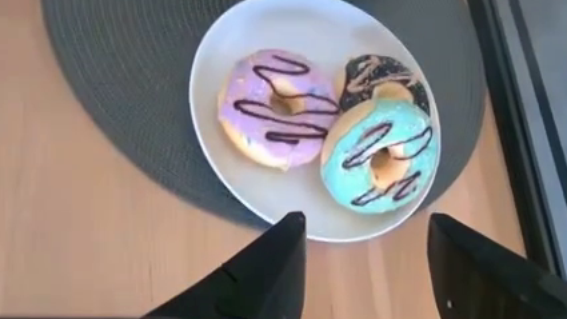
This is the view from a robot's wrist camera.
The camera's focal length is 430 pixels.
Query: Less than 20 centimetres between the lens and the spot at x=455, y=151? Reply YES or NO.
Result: NO.
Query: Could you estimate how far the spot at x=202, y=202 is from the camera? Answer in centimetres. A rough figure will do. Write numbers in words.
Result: Twenty-nine centimetres.
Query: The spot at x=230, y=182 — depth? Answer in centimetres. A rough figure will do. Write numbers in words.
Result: Twenty-eight centimetres.
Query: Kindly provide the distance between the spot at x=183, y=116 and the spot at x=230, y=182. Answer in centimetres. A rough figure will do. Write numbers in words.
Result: Six centimetres.
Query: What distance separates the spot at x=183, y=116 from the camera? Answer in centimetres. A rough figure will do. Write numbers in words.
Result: Thirty centimetres.
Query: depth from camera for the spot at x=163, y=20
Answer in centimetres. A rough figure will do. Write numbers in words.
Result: Thirty-two centimetres.
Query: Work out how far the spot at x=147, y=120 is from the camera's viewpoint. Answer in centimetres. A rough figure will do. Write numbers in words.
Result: Twenty-nine centimetres.
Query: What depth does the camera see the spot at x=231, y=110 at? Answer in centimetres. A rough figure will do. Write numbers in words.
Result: Twenty-eight centimetres.
